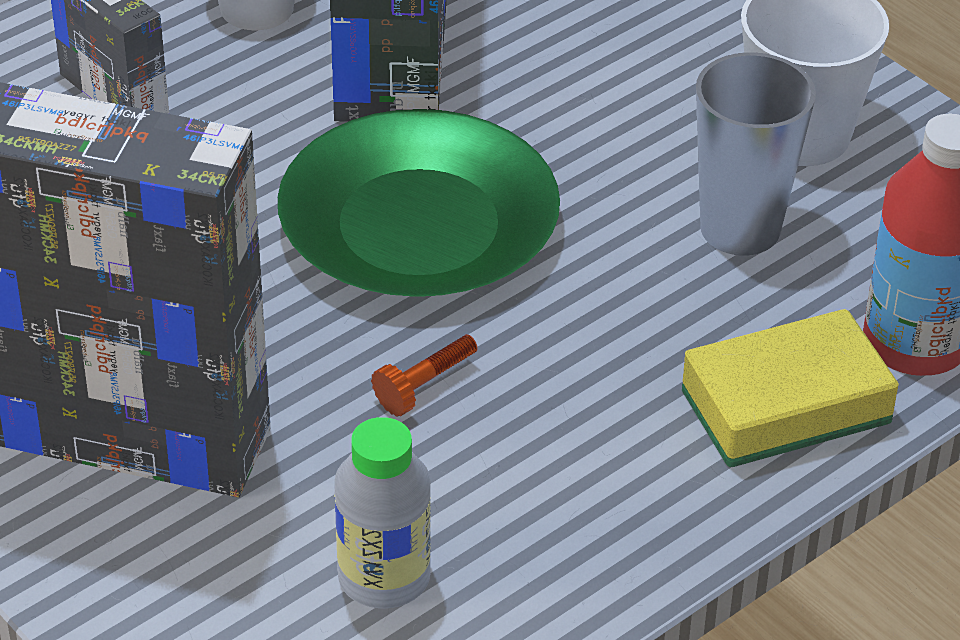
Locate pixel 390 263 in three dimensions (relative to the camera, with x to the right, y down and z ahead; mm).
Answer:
(-53, -33, 1531)

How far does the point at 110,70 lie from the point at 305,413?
287mm

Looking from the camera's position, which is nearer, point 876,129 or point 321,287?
point 321,287

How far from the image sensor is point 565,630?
1340mm

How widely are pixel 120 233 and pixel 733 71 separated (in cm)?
41.0

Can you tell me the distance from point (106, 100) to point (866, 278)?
1.583ft

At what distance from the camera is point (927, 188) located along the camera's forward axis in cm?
139.9

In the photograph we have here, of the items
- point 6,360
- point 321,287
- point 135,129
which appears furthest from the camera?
point 321,287

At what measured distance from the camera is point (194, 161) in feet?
4.167

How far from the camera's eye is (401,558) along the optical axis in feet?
4.345

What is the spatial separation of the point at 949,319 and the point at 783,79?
176mm

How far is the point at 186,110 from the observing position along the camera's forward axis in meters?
1.636

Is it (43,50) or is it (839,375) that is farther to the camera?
(43,50)

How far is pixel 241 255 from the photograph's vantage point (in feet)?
4.313

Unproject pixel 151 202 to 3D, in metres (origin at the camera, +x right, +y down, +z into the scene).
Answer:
(-0.160, -0.057, 1.266)

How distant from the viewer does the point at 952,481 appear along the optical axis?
8.318 ft

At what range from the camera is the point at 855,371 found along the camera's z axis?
143.3cm
